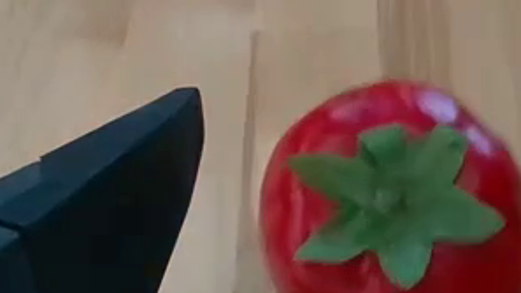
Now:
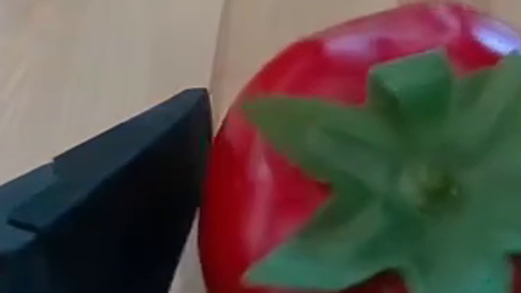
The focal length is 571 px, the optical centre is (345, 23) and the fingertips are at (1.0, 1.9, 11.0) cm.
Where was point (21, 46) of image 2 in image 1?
[105, 93]
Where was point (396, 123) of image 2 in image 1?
[374, 166]
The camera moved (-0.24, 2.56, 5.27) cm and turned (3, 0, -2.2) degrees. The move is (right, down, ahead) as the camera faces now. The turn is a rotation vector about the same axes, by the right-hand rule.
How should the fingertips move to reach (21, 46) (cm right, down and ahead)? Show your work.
Same point in image 1: (105, 93)
Lens distortion: small
Without the rotation = (105, 93) rotated by (-3, 0, 2.2) degrees = (100, 114)
Parallax in x = 100 − 21 = 79 px
Pixels from centre = 100 − 345 = -245 px
Depth = (focal length × move right − pixels from centre × move ahead) ÷ parallax = (571 × (-0.24) − (-245) × 5.27) ÷ 79 = (-137.04 − (-1291.15)) ÷ 79 = 1154.11 ÷ 79 = 14.6 cm
Right of the camera = (x − centre x) × depth ÷ focal length = (21 − 345) × 14.6 ÷ 571 = -8.3 cm
Down from the camera = (y − centre y) × depth ÷ focal length = (46 − 23) × 14.6 ÷ 571 = 0.6 cm
From the fingertips = (right, down, depth) − fingertips = (-8.3, 0.6, 14.6) − (1.0, 1.9, 11.0) = (-9.3, -1.3, 3.6) cm
Would closing now pinch that exact spot? no
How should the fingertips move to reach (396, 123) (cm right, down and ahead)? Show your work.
Same point in image 1: (374, 166)
Lens distortion: small
Without the rotation = (374, 166) rotated by (-3, 0, 2.2) degrees = (368, 199)
Parallax in y = 199 − 123 = 76 px
Pixels from centre = 199 − 23 = 176 px
Depth = (focal length × move down − pixels from centre × move ahead) ÷ parallax = (571 × 2.56 − 176 × 5.27) ÷ 76 = (1461.76 − 927.52) ÷ 76 = 534.24 ÷ 76 = 7.0 cm
Right of the camera = (x − centre x) × depth ÷ focal length = (396 − 345) × 7.0 ÷ 571 = 0.6 cm
Down from the camera = (y − centre y) × depth ÷ focal length = (123 − 23) × 7.0 ÷ 571 = 1.2 cm
From the fingertips = (right, down, depth) − fingertips = (0.6, 1.2, 7.0) − (1.0, 1.9, 11.0) = (-0.4, -0.7, -4.0) cm
Would closing now pinch that exact spot? no
